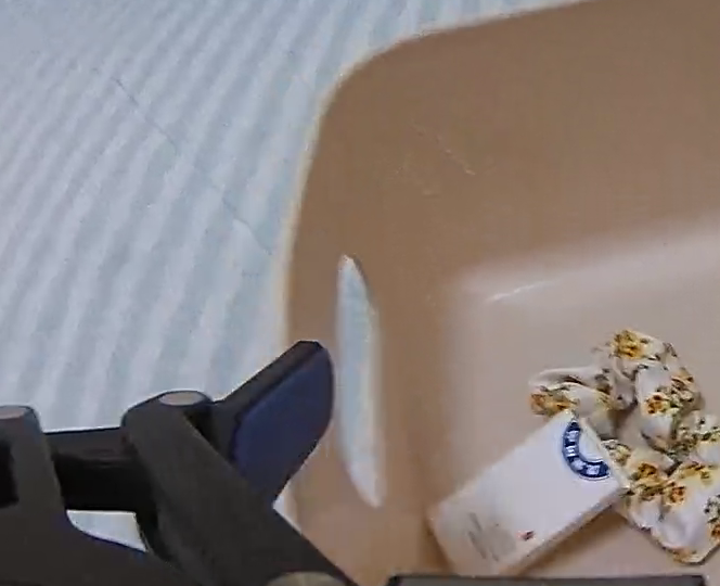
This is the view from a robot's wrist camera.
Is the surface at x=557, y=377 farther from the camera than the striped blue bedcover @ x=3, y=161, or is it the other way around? The striped blue bedcover @ x=3, y=161 is the farther one.
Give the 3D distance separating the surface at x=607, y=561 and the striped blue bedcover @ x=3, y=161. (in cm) Approximately 39.5 cm.
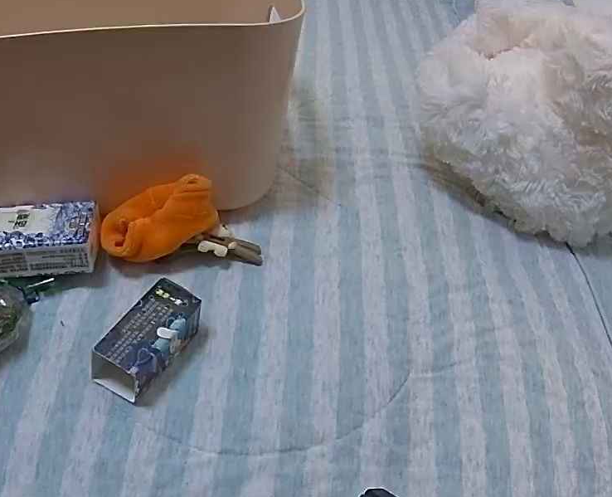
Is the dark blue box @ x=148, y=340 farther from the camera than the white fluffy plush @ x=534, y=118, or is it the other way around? The white fluffy plush is the farther one.
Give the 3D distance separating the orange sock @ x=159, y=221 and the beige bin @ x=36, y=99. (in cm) Approximately 8.4 cm.
